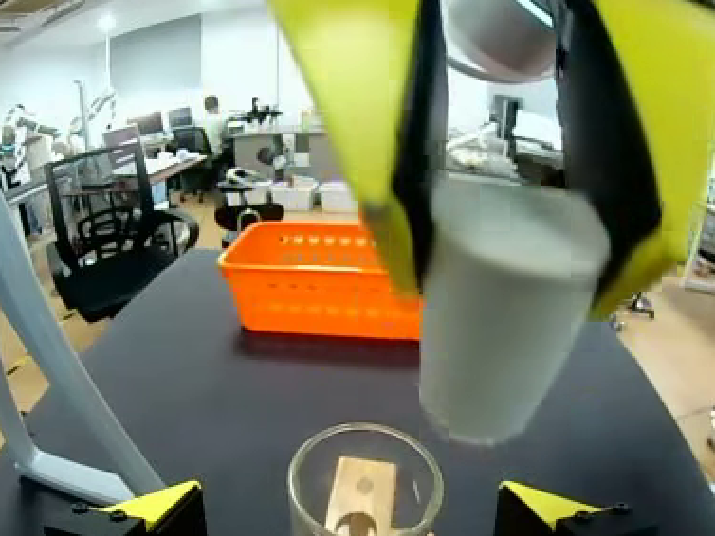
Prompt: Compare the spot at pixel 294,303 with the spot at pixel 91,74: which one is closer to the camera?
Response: the spot at pixel 294,303

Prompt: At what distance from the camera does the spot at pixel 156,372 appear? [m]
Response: roughly 0.374 m

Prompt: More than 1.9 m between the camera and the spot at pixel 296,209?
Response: yes

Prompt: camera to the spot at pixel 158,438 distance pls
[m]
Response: roughly 0.292 m

